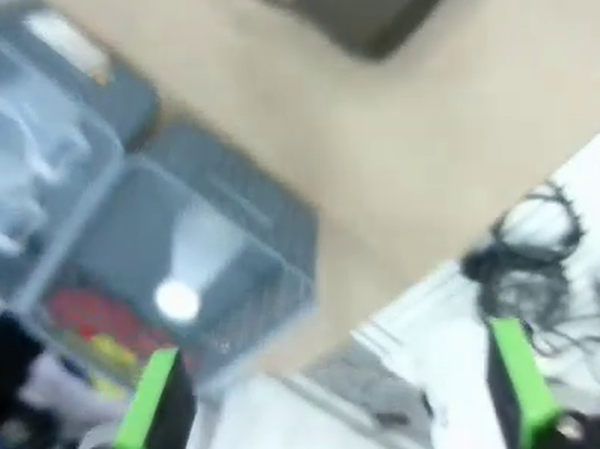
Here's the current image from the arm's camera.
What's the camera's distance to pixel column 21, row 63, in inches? 16.1 inches
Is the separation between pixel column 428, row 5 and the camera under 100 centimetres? Yes
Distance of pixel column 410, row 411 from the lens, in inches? 82.9 inches
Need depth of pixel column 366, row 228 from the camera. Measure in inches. 23.8 inches
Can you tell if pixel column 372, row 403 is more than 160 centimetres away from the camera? Yes
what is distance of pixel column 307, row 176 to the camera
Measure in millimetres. 578 millimetres
